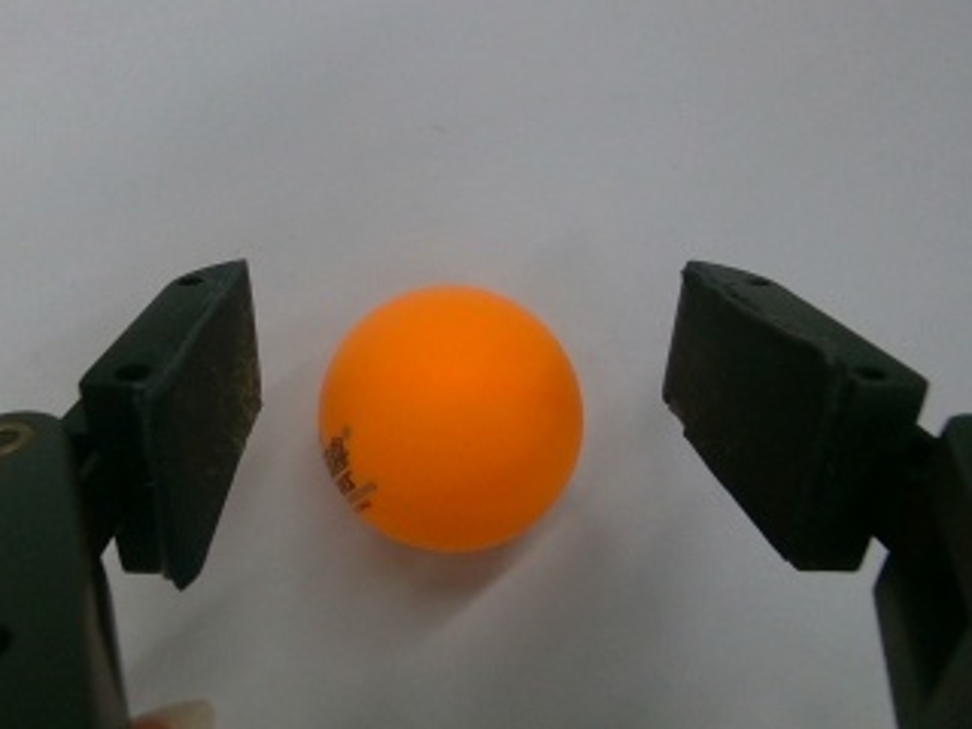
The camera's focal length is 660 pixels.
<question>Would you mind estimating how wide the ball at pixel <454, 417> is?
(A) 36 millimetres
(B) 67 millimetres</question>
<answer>A</answer>
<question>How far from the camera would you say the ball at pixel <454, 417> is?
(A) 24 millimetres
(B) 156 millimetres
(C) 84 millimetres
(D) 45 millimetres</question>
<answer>C</answer>
